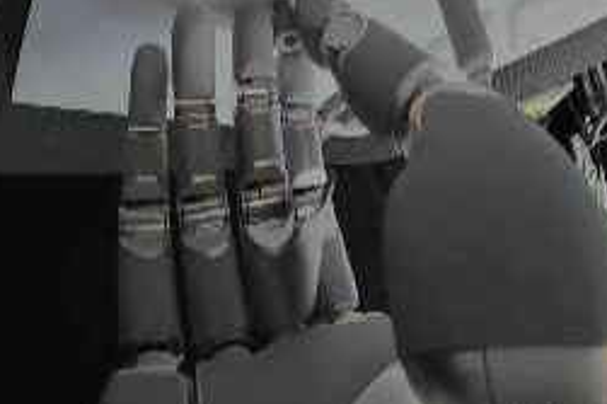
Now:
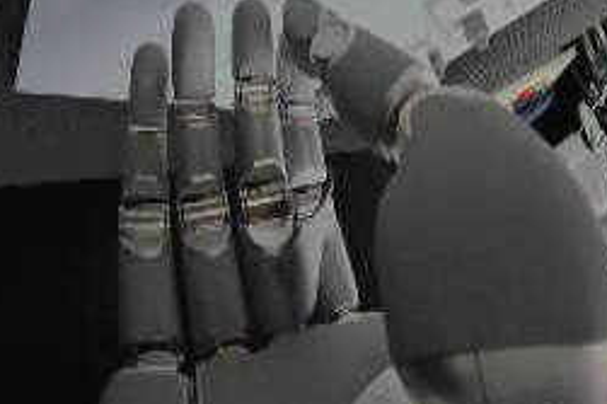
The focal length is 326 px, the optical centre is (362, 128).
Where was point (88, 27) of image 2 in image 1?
[84, 42]
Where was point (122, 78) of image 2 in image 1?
[121, 85]
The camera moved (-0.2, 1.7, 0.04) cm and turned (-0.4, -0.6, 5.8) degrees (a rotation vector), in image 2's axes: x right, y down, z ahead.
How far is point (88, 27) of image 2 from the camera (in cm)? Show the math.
In image 1: (84, 42)
Lens distortion: too large to triangulate
Depth ≈ 11.1 cm
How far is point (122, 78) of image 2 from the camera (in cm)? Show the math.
In image 1: (121, 85)
Lens distortion: too large to triangulate
Depth ≈ 15.5 cm
